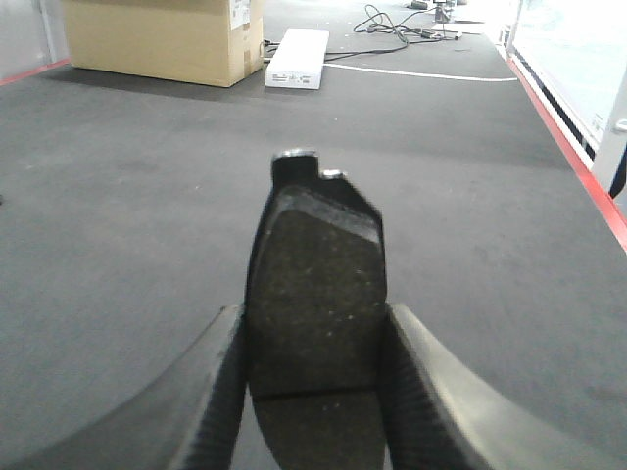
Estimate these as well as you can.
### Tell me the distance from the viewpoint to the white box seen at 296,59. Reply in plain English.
The white box seen at 296,59 has a depth from the camera of 132.4 centimeters.

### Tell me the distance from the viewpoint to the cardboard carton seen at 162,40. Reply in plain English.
The cardboard carton seen at 162,40 has a depth from the camera of 120.1 centimeters.

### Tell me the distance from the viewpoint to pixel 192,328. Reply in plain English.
Pixel 192,328 has a depth from the camera of 48.4 centimeters.

